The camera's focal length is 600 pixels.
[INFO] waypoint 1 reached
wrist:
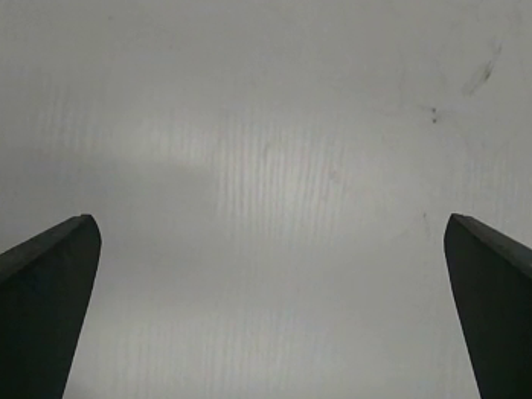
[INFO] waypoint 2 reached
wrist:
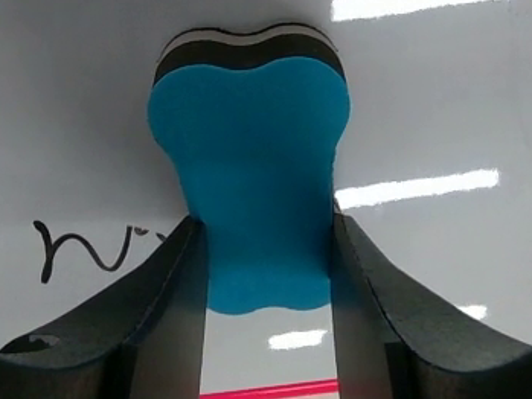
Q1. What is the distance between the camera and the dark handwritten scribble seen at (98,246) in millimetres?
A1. 161 mm

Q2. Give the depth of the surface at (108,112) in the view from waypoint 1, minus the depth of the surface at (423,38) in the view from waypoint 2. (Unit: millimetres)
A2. 192 mm

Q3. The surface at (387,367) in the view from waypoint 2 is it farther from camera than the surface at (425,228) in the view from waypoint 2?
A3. No

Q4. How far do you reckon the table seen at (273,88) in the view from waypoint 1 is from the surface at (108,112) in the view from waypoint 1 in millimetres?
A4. 92 mm

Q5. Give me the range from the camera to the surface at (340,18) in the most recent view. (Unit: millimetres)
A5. 122 mm

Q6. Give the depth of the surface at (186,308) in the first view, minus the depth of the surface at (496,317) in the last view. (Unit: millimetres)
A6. 153 mm

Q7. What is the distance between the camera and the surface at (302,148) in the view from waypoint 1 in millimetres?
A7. 344 mm

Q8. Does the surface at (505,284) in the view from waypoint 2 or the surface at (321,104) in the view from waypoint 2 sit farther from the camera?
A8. The surface at (505,284) in the view from waypoint 2

